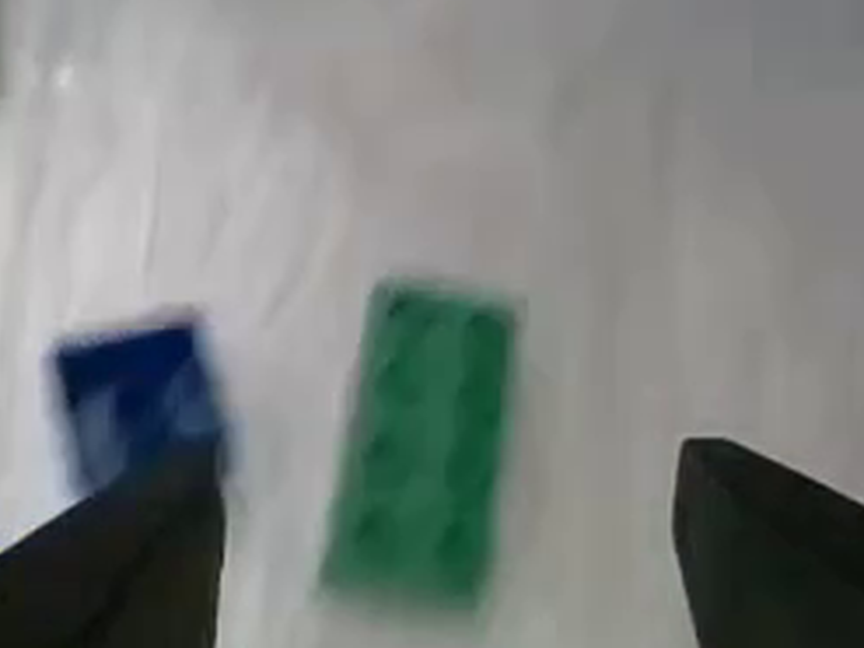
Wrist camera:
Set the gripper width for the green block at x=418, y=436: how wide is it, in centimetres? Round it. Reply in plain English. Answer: Measured across, the green block at x=418, y=436 comes to 3 centimetres.
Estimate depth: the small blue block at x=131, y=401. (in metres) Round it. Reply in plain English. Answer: From the lens, the small blue block at x=131, y=401 is about 0.23 metres away.
